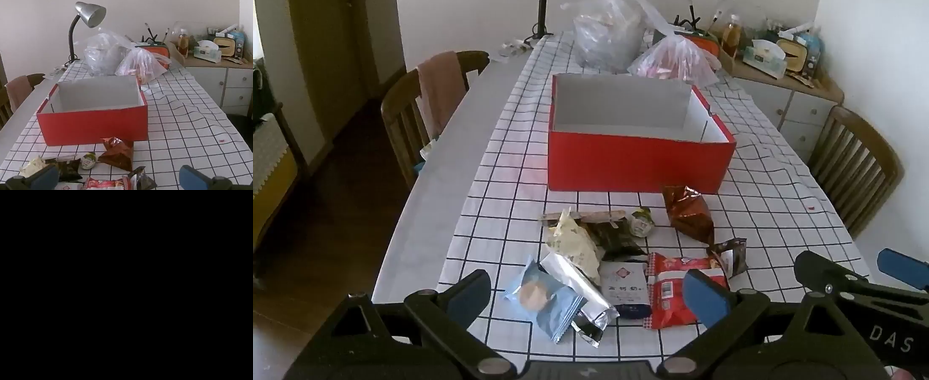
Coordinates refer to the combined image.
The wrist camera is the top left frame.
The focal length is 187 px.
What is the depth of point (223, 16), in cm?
106.9
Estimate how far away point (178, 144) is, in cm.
47.2
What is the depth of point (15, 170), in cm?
42.0
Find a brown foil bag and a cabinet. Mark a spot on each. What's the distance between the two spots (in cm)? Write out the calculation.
Brown foil bag: pixel (117, 153), depth ≈ 40.0 cm
Cabinet: pixel (224, 77), depth ≈ 99.0 cm
Gap in the image plane ≈ 72.4 cm
Depth gap = 99.0 - 40.0 = 59.0 cm
Distance = √(gap in the image plane² + depth gap²) = √(72.4² + 59.0²) = 93.4 cm
